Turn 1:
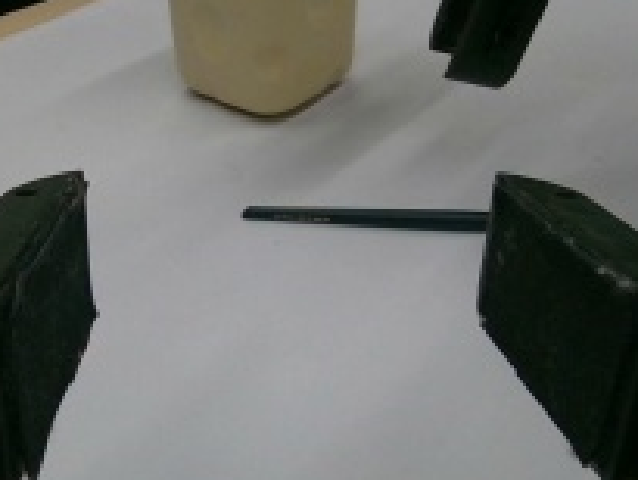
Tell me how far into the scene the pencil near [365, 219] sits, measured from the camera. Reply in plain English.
Looks like 29.3 cm.
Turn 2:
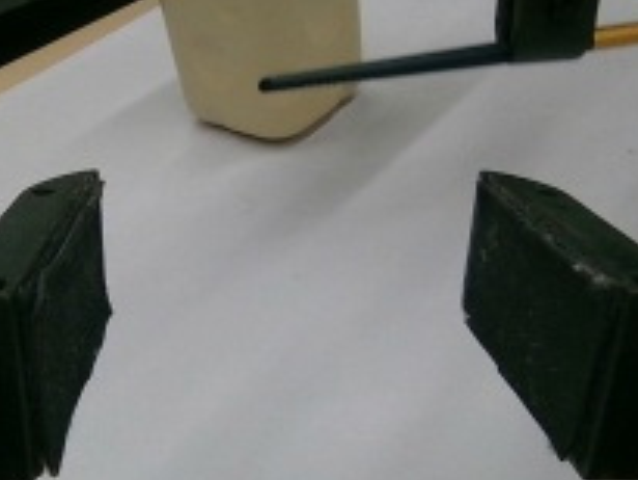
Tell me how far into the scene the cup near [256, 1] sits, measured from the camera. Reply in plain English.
It's 29.8 cm away.
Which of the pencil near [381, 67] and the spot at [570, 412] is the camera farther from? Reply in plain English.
The pencil near [381, 67] is further.
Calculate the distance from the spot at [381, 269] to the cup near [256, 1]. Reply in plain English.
Close to 13.2 cm.
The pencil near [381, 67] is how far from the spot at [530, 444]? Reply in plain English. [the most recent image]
It comes to 12.7 cm.
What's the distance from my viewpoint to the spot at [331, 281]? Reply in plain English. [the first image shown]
It's 26.5 cm away.
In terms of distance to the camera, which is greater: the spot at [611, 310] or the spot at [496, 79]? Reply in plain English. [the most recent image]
The spot at [496, 79] is the more distant one.
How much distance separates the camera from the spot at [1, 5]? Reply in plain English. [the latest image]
I'd estimate 163.0 cm.
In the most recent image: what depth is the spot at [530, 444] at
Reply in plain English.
I'd say 20.7 cm.
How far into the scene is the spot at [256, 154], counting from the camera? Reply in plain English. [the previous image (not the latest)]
Depth: 33.6 cm.
